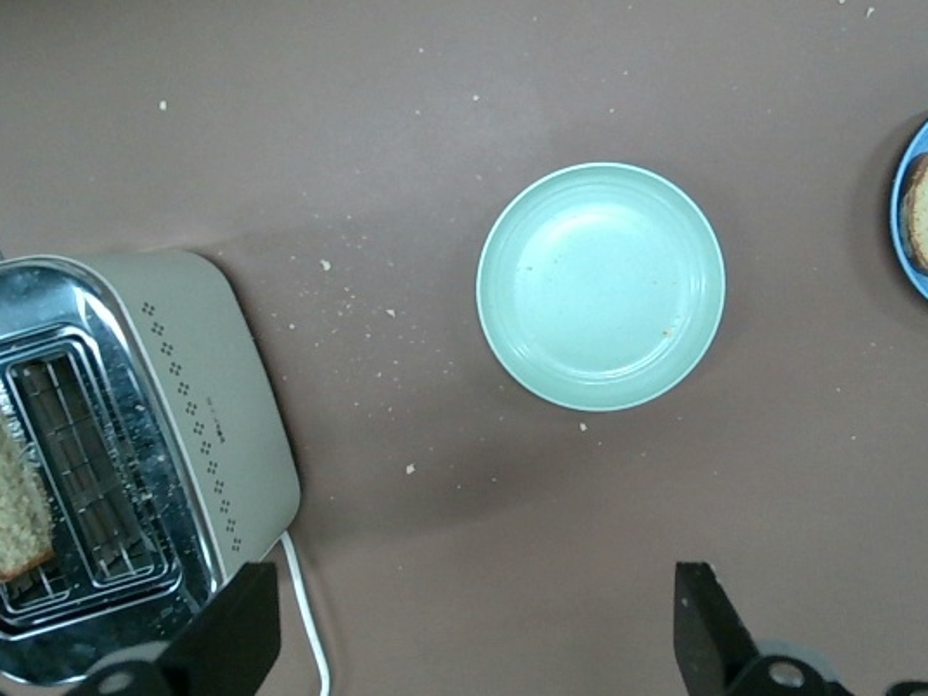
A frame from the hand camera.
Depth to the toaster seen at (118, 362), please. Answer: It's about 0.373 m away.
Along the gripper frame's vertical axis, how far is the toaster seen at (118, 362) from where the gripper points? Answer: Estimate: 0.021 m up.
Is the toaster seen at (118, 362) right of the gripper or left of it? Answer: Going by the photo, left.
